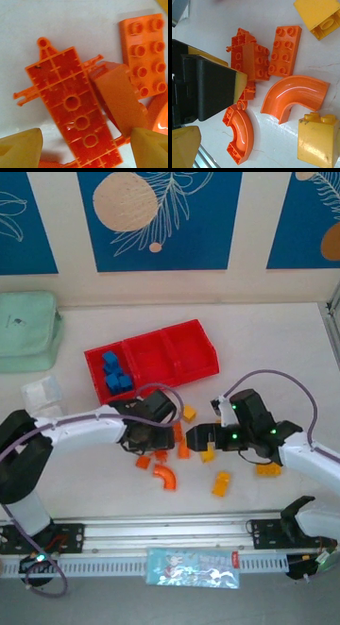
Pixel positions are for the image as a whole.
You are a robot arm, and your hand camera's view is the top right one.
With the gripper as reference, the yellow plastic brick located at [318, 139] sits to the right.
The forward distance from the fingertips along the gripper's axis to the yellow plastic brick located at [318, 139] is 1.7 centimetres.
